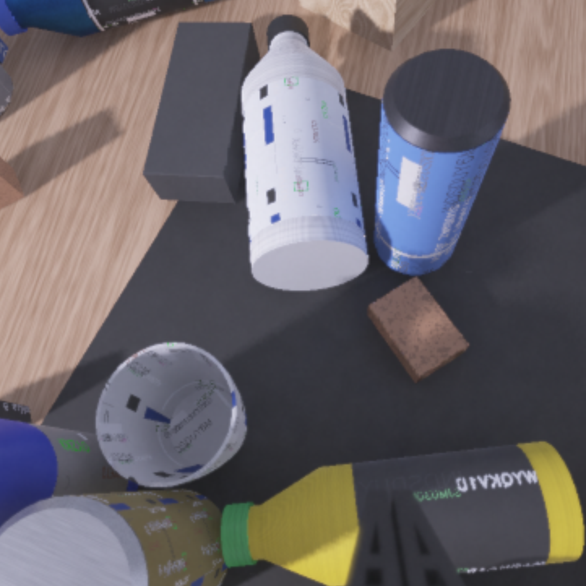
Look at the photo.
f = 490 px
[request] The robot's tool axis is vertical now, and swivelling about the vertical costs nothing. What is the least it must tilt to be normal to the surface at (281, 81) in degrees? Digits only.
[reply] 7
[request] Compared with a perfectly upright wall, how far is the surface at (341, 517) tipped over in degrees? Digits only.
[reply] 80
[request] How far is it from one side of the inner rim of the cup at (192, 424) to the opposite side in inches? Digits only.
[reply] 2.6
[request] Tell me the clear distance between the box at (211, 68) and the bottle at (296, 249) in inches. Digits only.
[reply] 0.2
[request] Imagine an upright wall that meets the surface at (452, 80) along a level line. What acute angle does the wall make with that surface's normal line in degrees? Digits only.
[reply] 0
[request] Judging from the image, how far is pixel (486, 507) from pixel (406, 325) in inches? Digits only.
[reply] 4.3
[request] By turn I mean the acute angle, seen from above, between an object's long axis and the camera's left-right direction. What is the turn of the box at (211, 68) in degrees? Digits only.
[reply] 83
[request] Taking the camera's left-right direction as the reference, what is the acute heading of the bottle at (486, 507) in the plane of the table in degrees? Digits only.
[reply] 5
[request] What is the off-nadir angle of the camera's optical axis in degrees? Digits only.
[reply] 23
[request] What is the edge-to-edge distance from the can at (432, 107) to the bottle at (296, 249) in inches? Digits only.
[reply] 0.3
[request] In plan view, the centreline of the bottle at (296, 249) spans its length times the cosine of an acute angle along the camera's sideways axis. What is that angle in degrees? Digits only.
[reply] 86
